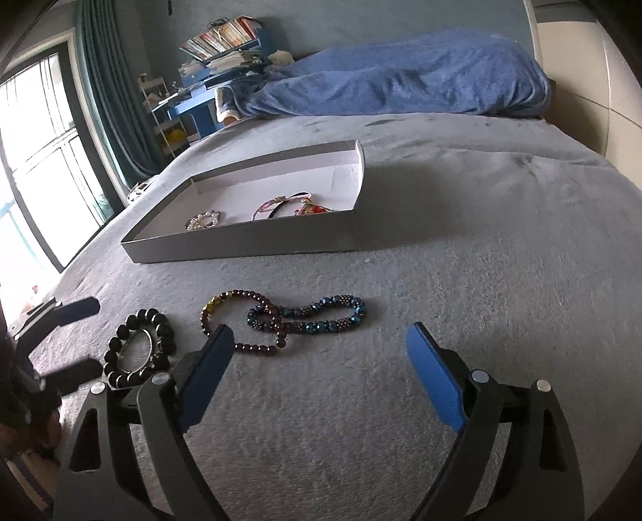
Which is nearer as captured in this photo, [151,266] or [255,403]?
[255,403]

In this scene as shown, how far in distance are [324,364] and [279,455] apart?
0.056 meters

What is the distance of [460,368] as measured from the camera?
72 mm

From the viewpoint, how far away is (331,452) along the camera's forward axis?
89mm

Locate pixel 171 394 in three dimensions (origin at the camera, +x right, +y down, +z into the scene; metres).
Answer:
(-0.048, 0.043, 0.062)

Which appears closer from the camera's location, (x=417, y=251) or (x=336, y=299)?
(x=336, y=299)

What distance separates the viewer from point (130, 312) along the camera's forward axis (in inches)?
7.68

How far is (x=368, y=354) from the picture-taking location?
0.414ft

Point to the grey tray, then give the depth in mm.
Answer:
(249,245), 205 mm

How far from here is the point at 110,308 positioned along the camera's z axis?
20.8cm

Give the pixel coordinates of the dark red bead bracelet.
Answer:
(241, 321)

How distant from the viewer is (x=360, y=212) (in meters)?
0.236

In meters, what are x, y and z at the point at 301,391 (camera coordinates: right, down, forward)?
(-0.008, 0.067, 0.117)

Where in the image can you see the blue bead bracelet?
(321, 315)

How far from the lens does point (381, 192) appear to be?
25.8 centimetres

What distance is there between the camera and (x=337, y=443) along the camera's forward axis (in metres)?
0.092

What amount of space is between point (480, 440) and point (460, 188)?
26.3cm

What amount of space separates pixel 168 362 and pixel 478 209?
29.5 centimetres

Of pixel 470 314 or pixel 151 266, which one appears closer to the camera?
pixel 470 314

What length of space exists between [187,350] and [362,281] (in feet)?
0.441
